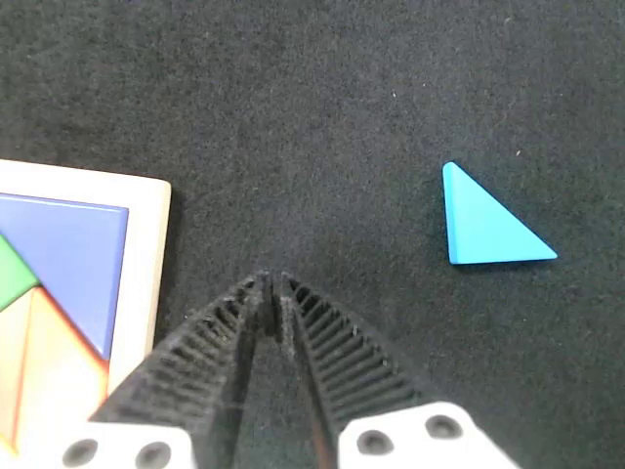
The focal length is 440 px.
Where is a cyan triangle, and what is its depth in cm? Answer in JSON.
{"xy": [483, 230], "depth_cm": 14.7}
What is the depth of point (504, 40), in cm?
16.0
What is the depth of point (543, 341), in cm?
15.6
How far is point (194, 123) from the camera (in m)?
0.152
